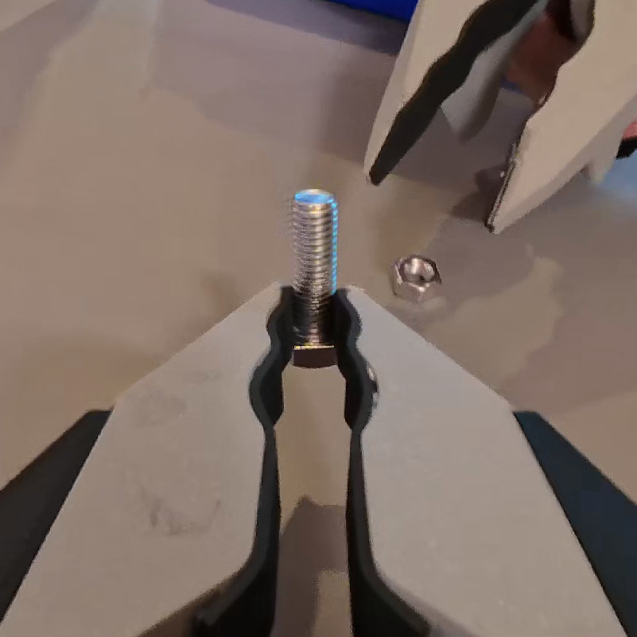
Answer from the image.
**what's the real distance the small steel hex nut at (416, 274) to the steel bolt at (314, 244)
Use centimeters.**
12.1 centimeters.

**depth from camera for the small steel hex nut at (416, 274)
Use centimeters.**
24.7 centimeters.

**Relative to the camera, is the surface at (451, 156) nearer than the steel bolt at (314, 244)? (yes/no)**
No.

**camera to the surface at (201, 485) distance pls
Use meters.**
0.082 meters.

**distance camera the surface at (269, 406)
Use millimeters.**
110 millimeters.

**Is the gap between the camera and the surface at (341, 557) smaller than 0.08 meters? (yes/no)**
No.

